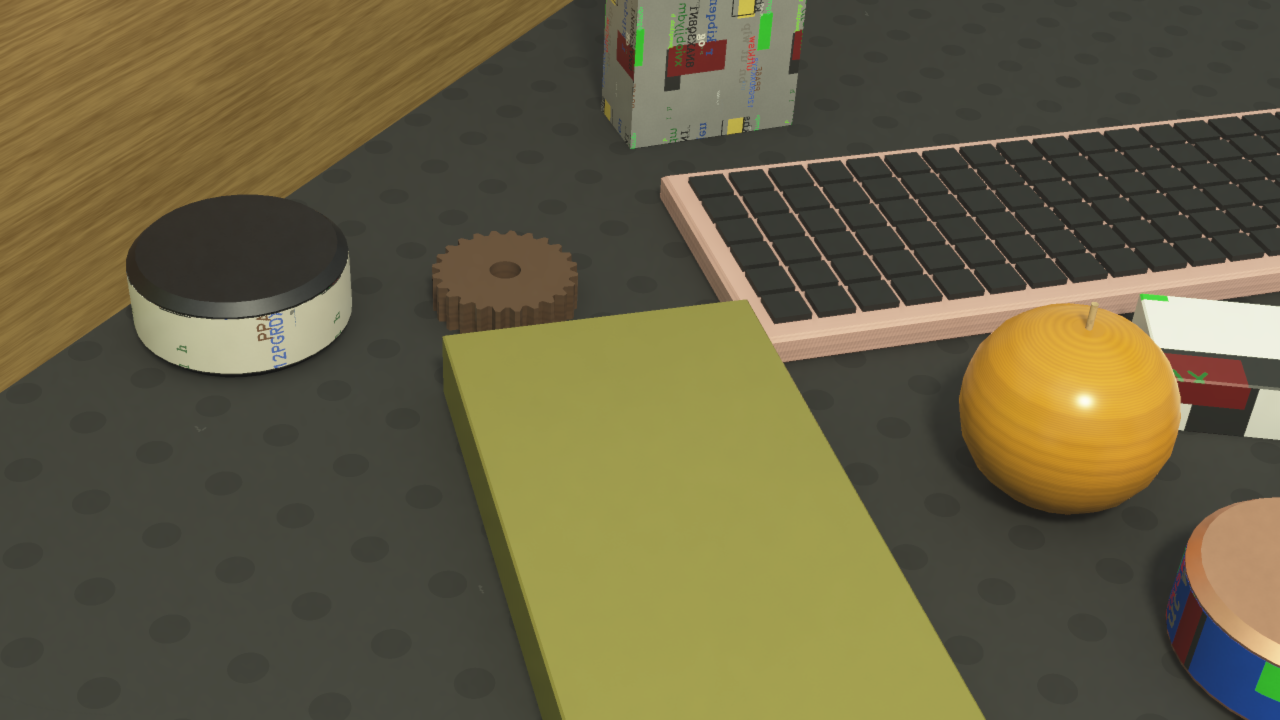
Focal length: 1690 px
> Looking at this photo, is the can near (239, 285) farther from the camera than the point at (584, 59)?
no
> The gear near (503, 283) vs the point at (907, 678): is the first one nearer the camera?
no
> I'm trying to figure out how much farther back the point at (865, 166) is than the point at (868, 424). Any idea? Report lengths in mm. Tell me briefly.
The front-to-back separation from the point at (868, 424) back to the point at (865, 166) is 123 mm.
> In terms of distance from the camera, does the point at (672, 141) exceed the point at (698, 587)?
yes
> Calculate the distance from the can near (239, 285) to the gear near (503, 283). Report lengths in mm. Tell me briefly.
From the can near (239, 285) to the gear near (503, 283) it is 105 mm.
